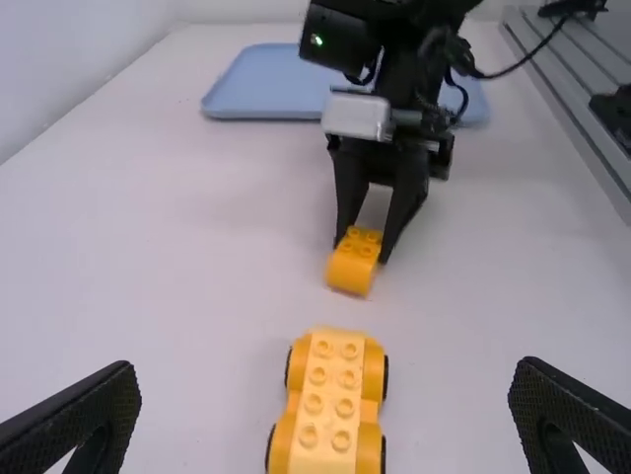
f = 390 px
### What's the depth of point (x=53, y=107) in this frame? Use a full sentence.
The distance between the lens and point (x=53, y=107) is 548 millimetres.

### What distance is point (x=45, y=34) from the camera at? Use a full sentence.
In camera coordinates, point (x=45, y=34) has a depth of 530 millimetres.

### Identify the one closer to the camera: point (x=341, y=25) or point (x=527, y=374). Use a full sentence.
Of point (x=341, y=25) and point (x=527, y=374), the lower depth value goes to point (x=527, y=374).

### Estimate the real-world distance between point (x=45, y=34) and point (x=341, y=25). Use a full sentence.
distance from point (x=45, y=34) to point (x=341, y=25) is roughly 489 millimetres

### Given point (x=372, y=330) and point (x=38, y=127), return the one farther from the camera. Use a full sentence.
In terms of distance to the camera, between point (x=372, y=330) and point (x=38, y=127) the larger belongs to point (x=38, y=127).

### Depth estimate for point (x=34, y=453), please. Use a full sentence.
Along the camera's viewing axis, point (x=34, y=453) is 62 millimetres out.

